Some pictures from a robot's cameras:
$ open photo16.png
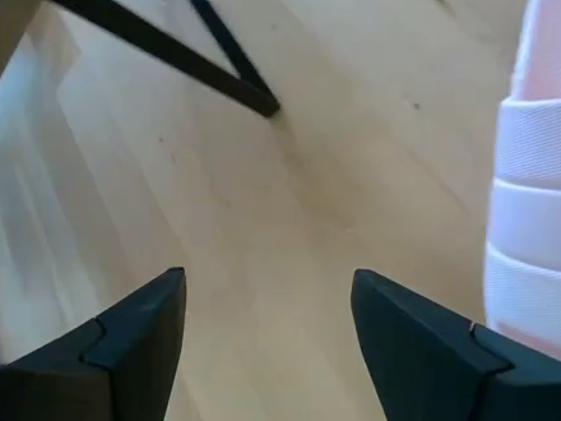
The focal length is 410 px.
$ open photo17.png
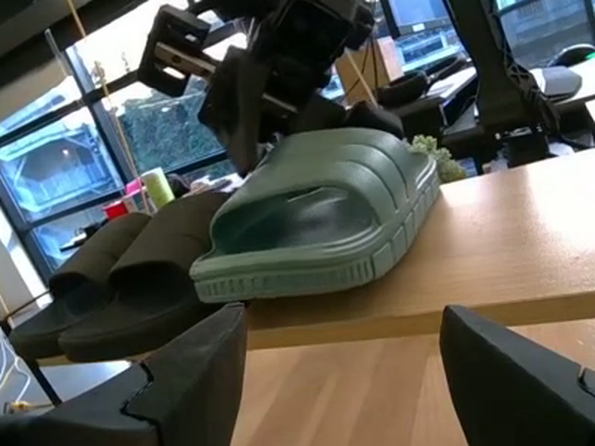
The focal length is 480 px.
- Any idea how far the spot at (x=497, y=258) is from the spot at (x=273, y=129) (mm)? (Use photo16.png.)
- Just about 134 mm.
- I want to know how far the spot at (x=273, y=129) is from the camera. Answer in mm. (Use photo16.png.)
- Looks like 234 mm.
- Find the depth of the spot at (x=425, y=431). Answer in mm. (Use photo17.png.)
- Close to 343 mm.
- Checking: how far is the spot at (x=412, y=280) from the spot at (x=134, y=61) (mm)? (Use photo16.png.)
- I get 244 mm.
